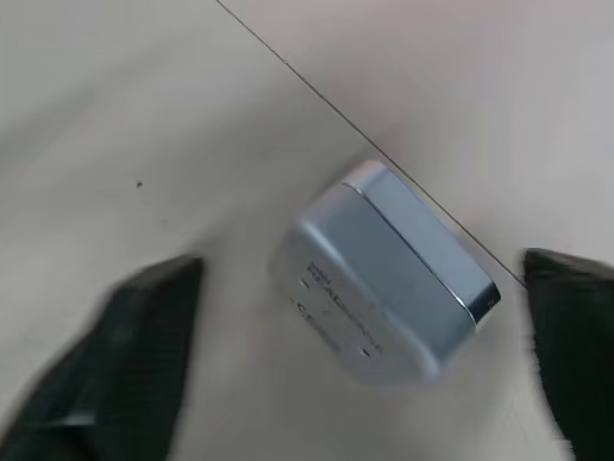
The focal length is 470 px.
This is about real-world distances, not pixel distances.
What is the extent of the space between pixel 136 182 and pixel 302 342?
2.32 inches

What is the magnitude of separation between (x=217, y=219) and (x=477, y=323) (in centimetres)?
6.8

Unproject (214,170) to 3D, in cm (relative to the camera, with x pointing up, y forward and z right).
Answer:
(1.6, 12.9, -2.5)

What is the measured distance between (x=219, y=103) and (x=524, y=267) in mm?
94

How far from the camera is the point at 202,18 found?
150 millimetres

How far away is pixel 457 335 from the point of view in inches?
3.47

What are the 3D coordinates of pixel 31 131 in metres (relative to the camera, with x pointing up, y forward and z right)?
(0.025, 0.121, -0.071)

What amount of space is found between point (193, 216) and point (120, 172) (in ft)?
0.07

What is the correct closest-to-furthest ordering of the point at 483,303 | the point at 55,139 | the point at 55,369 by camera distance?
the point at 55,369, the point at 483,303, the point at 55,139

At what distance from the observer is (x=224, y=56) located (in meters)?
0.15

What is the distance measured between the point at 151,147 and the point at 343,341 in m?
0.07

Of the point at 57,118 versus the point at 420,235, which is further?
the point at 57,118

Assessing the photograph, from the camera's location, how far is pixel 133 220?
0.12 meters

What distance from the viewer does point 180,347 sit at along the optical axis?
0.271 ft

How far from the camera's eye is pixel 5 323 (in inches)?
3.97

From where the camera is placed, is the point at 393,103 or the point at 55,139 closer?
the point at 55,139

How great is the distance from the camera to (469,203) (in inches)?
5.70

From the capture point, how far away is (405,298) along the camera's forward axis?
8.8 centimetres

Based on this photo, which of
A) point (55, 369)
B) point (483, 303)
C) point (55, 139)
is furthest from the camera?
point (55, 139)

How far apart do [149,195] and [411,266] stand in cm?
7.0

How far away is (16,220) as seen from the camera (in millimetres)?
112

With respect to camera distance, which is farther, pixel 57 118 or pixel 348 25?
pixel 348 25

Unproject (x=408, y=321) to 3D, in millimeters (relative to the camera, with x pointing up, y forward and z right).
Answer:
(-17, 87, 19)
